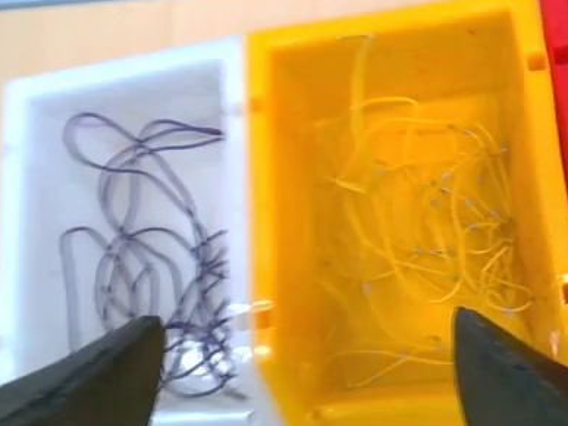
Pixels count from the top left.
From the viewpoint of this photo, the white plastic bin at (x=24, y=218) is 262 mm away.
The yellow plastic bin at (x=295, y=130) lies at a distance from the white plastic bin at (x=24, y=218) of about 126 mm.
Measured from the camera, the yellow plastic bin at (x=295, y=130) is 267 mm away.
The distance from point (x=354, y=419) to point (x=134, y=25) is 270 mm.
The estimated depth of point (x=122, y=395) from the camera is 118 mm.
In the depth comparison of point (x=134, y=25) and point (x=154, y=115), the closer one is point (x=154, y=115).
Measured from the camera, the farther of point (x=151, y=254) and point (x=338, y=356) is point (x=151, y=254).
